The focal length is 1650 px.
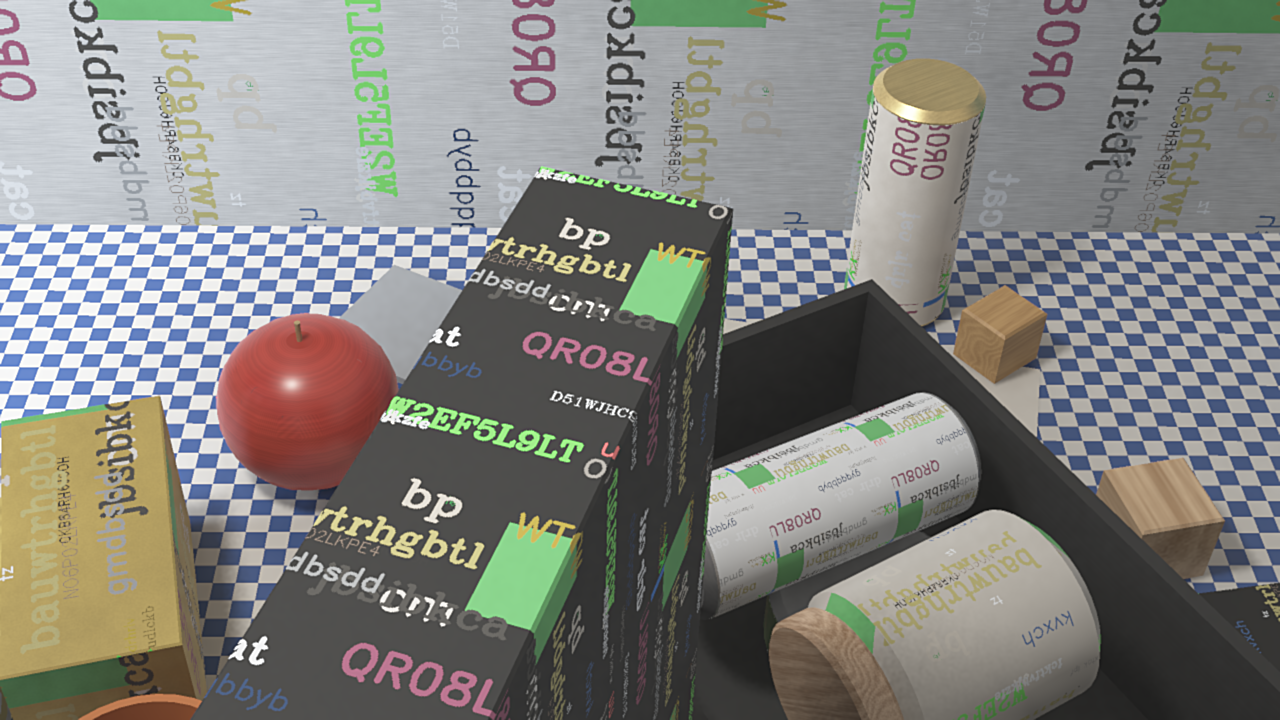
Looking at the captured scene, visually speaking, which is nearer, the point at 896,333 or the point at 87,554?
the point at 87,554

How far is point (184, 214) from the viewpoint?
116.3 centimetres

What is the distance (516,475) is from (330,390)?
14.89 inches

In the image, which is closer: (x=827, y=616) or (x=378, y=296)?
(x=827, y=616)

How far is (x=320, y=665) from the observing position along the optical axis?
1.011 feet

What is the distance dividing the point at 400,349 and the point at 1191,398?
0.393 metres

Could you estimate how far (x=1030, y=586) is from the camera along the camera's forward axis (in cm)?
58.4

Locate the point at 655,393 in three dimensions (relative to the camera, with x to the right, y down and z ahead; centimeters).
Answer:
(0.4, 0.8, 37.5)

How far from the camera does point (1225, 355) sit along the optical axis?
840mm

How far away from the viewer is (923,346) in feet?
2.382

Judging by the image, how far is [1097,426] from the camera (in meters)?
0.799

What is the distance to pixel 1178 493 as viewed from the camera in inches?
28.13

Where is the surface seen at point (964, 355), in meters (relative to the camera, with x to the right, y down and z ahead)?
(0.163, -0.002, 0.825)

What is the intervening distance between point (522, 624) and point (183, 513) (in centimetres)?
42.5

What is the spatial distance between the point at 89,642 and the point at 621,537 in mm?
294

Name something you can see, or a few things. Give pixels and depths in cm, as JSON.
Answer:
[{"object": "can", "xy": [915, 182], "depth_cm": 78.0}]

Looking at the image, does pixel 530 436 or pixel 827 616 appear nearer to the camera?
pixel 530 436

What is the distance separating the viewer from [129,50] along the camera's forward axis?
1072 mm
